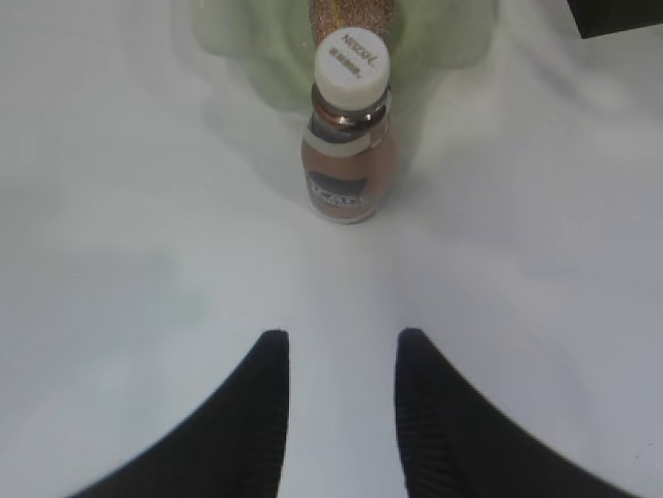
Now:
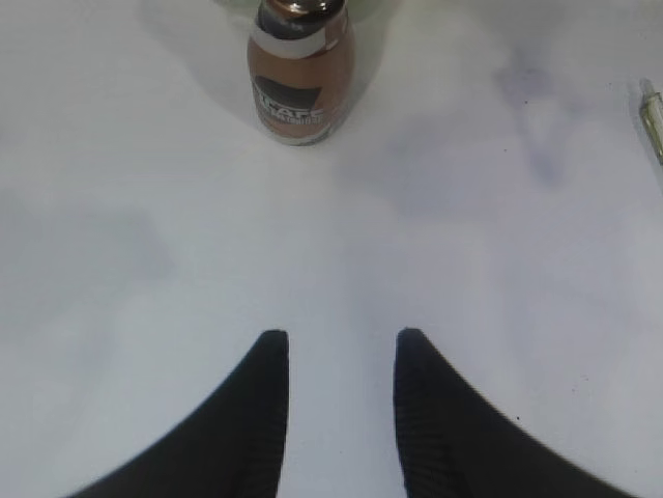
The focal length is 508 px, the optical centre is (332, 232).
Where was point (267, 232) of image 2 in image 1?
[322, 306]
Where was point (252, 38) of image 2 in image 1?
[305, 141]
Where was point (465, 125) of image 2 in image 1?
[505, 196]
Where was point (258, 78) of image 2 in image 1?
[311, 173]
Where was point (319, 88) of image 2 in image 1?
[365, 179]
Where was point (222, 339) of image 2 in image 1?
hidden
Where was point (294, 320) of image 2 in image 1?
[350, 390]
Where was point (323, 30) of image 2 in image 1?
[368, 134]
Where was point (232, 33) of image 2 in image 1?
[285, 127]
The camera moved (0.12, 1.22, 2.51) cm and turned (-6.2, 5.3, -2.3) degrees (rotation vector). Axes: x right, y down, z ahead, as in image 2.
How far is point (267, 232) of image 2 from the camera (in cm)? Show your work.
Match in image 1: (322, 306)
Lens distortion: small
Without the rotation = (322, 306) rotated by (6.2, -5.3, 2.3) degrees = (273, 249)
Disparity in y = 249 - 232 = 17 px
Pixels from centre = 249 - 232 = 17 px
Depth = (focal length * move down - pixels from centre * move ahead) / disparity = (508 * 1.22 - 17 * 2.51) / 17 = (619.76 - 42.67) / 17 = 577.09 / 17 = 33.9 cm
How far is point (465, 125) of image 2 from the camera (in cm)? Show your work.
Match in image 1: (505, 196)
Lens distortion: small
Without the rotation = (505, 196) rotated by (6.2, -5.3, 2.3) degrees = (458, 148)
Disparity in y = 148 - 125 = 23 px
Pixels from centre = 148 - 232 = -84 px
Depth = (focal length * move down - pixels from centre * move ahead) / disparity = (508 * 1.22 - (-84) * 2.51) / 23 = (619.76 - (-210.84)) / 23 = 830.6 / 23 = 36.1 cm
